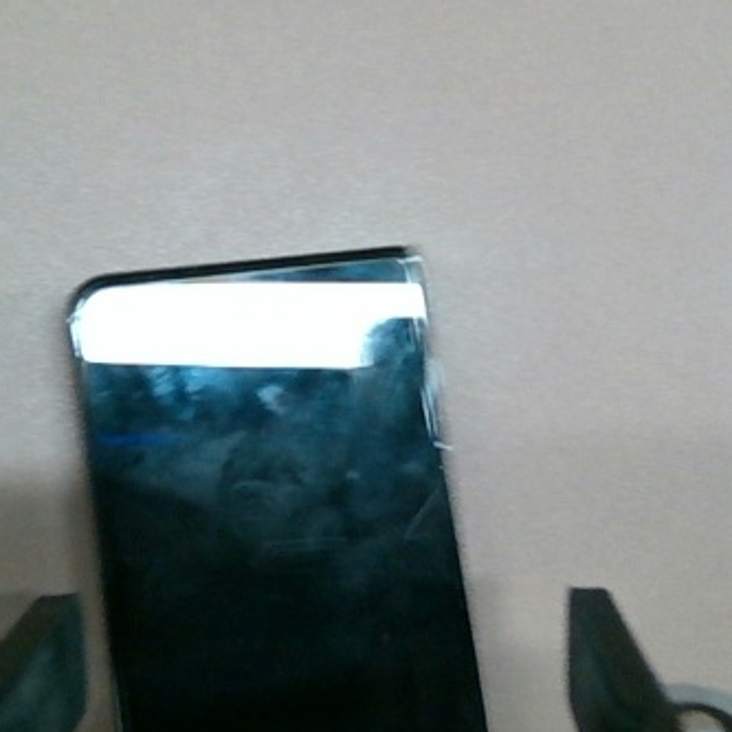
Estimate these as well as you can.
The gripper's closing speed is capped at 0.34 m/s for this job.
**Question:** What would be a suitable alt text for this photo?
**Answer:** A dark, glossy phone-like slab with a bright glare near its top edge lies on a plain pale surface between two gripper fingers.

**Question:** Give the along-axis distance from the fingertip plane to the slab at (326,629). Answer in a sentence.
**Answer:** Ignoring sideways offset, the slab at (326,629) is ahead of the fingertips along the approach axis by 0.8 cm.

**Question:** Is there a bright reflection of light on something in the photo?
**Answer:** Yes, there is.

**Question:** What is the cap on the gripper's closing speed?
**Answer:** 0.34 m/s

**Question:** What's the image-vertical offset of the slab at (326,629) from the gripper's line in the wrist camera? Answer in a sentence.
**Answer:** The TCP, moving up or down in the tool frame to center on the slab at (326,629), needs to go 0.8 cm down.

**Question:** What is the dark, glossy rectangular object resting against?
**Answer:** A plain, pale beige-grey surface.

